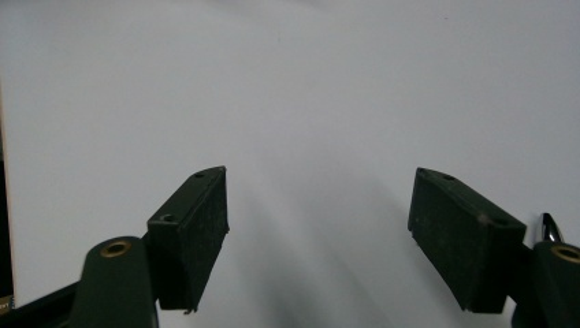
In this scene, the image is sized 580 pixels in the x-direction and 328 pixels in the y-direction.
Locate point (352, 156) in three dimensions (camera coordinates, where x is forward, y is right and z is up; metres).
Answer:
(0.165, 0.035, 0.004)

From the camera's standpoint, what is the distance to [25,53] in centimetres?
24.7

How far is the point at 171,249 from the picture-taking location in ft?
0.217

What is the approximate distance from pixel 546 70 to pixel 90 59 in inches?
13.31

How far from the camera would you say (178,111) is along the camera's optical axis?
195mm

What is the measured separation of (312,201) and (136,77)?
16.6 centimetres

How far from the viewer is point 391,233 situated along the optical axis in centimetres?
13.8

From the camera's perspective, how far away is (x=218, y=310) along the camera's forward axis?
0.122 m

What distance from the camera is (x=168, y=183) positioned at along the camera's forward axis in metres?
0.161

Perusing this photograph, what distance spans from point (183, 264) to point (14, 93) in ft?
0.793

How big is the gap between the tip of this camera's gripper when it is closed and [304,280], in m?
0.046

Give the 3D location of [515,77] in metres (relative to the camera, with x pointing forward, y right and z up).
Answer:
(0.199, 0.152, 0.058)

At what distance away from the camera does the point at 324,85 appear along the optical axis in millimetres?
203

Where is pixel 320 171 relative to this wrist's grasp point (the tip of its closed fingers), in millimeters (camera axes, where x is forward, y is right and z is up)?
(48, 8, 2)

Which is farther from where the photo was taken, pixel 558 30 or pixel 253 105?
pixel 558 30

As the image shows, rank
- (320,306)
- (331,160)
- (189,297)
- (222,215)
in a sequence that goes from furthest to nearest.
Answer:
1. (331,160)
2. (320,306)
3. (222,215)
4. (189,297)

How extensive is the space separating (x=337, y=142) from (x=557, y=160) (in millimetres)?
117

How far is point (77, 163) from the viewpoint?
17.3cm

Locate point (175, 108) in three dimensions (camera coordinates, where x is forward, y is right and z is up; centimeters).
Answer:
(19.7, -7.6, 3.7)

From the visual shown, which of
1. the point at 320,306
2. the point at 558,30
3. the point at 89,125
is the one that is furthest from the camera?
the point at 558,30

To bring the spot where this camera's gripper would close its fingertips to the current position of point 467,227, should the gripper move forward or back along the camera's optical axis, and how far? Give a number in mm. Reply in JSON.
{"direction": "back", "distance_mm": 40}

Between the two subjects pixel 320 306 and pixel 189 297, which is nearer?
pixel 189 297

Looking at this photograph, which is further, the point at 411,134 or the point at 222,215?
the point at 411,134

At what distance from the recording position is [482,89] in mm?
193

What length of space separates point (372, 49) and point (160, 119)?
161mm

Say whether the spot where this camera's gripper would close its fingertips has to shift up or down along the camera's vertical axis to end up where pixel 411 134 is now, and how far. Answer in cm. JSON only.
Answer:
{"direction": "up", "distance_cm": 2.4}

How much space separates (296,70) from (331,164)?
8.7 centimetres
